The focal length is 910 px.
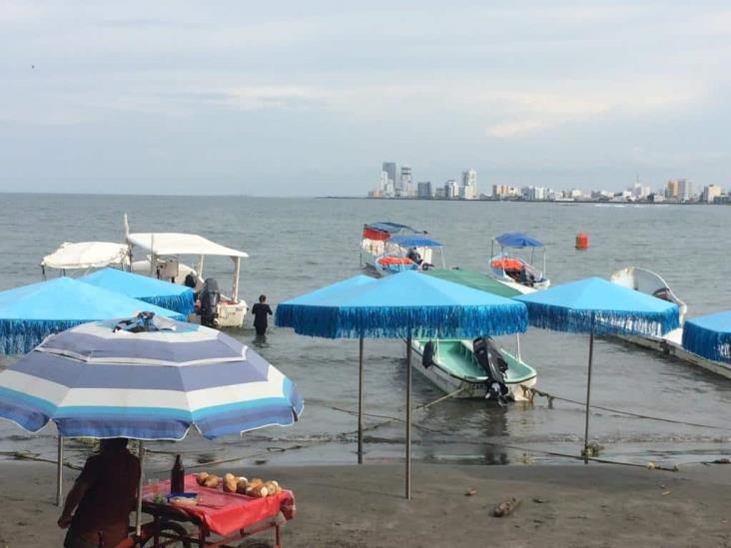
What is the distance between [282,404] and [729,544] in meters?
4.91

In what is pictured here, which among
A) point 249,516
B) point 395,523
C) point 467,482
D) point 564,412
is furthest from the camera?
point 564,412

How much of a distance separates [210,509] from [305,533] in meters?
2.03

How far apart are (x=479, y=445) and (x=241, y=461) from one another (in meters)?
3.88

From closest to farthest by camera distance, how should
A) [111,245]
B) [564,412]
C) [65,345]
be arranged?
[65,345] → [564,412] → [111,245]

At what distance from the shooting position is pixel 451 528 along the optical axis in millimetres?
8648

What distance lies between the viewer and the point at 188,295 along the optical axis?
11.0m

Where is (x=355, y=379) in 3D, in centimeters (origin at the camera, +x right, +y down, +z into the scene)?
(-24, 243, 2095)

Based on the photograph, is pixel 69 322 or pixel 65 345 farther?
pixel 69 322

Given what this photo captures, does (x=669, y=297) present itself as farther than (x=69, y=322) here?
Yes

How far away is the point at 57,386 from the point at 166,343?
686 millimetres

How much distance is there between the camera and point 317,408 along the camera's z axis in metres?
17.3

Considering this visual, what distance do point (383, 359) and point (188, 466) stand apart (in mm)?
11801

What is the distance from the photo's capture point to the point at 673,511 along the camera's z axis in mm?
9312

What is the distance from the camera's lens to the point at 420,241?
43.7 meters

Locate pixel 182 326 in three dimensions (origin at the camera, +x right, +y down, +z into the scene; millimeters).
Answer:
(-1237, 357, 6172)

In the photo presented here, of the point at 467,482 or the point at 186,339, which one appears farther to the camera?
the point at 467,482

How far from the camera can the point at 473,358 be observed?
20.6 metres

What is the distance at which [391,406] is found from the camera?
1773 cm

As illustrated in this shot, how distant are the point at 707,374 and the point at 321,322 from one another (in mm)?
15947

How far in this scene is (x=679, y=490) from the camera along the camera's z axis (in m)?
10.2

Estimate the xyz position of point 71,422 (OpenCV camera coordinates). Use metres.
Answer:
(-1.66, 0.84, 5.15)

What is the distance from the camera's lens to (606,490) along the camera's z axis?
33.4 feet
